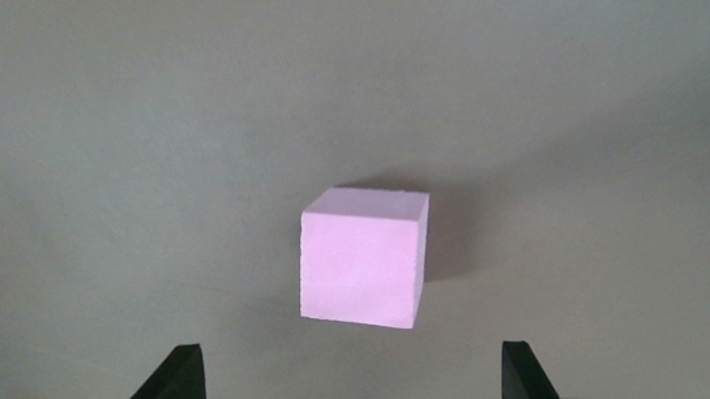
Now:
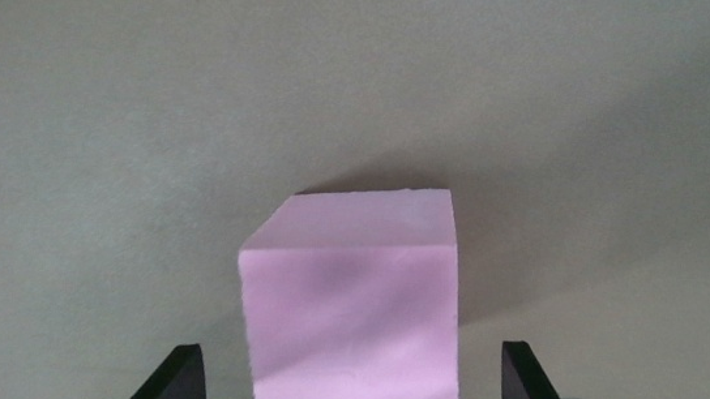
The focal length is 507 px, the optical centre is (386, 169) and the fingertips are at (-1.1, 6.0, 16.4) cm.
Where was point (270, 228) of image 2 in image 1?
[319, 203]
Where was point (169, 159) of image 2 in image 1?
[257, 157]
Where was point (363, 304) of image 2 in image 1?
[365, 248]
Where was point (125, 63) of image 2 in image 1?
[237, 96]
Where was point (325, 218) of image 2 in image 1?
[350, 201]
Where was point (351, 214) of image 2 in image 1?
[366, 201]
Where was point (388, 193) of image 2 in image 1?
[390, 192]
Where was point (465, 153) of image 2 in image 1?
[440, 171]
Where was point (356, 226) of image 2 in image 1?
[367, 207]
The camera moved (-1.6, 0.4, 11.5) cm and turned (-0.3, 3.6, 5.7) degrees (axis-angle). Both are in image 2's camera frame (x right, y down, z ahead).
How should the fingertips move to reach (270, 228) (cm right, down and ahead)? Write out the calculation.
Match in image 1: (319, 203)
Lens distortion: small
Without the rotation = (319, 203) rotated by (0.3, -3.6, -5.7) degrees = (290, 209)
Disparity in x = 290 - 270 = 20 px
Pixels from centre = 290 - 386 = -96 px
Depth = (focal length * move right - pixels from centre * move ahead) / disparity = (507 * (-1.6) - (-96) * 11.5) / 20 = (-811.2 - (-1104)) / 20 = 292.8 / 20 = 14.6 cm
Right of the camera = (x - centre x) * depth / focal length = (270 - 386) * 14.6 / 507 = -3.3 cm
Down from the camera = (y - centre y) * depth / focal length = (228 - 169) * 14.6 / 507 = 1.7 cm
From the fingertips = (right, down, depth) - fingertips = (-3.3, 1.7, 14.6) - (-1.1, 6.0, 16.4) = (-2.2, -4.3, -1.8) cm
Between the fingers? no
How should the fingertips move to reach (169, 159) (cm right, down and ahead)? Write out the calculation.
Match in image 1: (257, 157)
Lens distortion: small
Without the rotation = (257, 157) rotated by (0.3, -3.6, -5.7) degrees = (222, 169)
Disparity in x = 222 - 169 = 53 px
Pixels from centre = 222 - 386 = -164 px
Depth = (focal length * move right - pixels from centre * move ahead) / disparity = (507 * (-1.6) - (-164) * 11.5) / 53 = (-811.2 - (-1886)) / 53 = 1074.8 / 53 = 20.3 cm
Right of the camera = (x - centre x) * depth / focal length = (169 - 386) * 20.3 / 507 = -8.7 cm
Down from the camera = (y - centre y) * depth / focal length = (159 - 169) * 20.3 / 507 = -0.4 cm
From the fingertips = (right, down, depth) - fingertips = (-8.7, -0.4, 20.3) - (-1.1, 6.0, 16.4) = (-7.6, -6.4, 3.9) cm
Between the fingers? no
